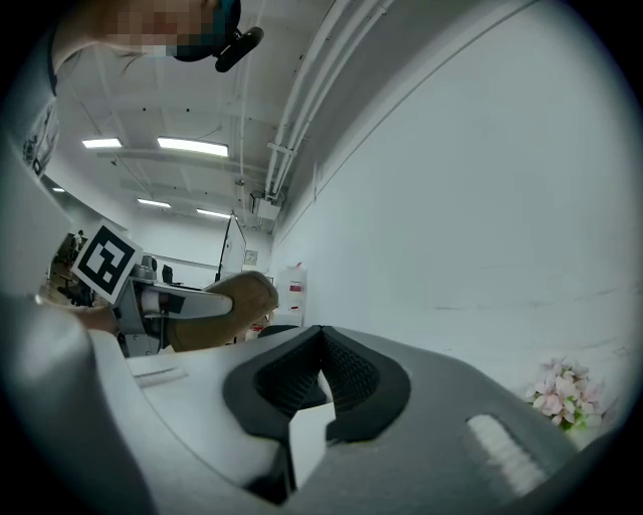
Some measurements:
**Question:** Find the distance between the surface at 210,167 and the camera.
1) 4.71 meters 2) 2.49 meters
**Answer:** 2

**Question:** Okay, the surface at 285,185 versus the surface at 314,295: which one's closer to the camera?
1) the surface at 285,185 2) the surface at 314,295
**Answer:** 2

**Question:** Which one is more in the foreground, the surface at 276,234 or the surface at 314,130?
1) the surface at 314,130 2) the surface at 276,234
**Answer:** 1

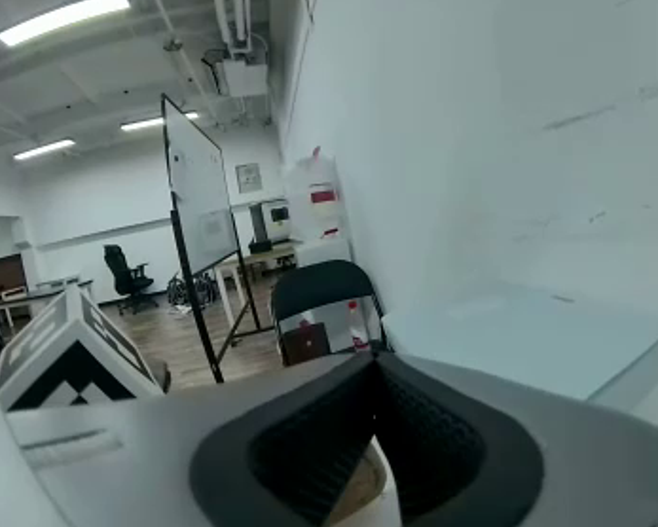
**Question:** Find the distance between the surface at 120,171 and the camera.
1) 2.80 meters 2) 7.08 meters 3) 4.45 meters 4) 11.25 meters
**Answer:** 3

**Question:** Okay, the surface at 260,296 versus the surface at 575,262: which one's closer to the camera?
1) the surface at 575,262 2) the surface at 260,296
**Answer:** 1

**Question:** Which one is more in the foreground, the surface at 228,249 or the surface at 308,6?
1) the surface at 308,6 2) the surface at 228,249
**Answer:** 1

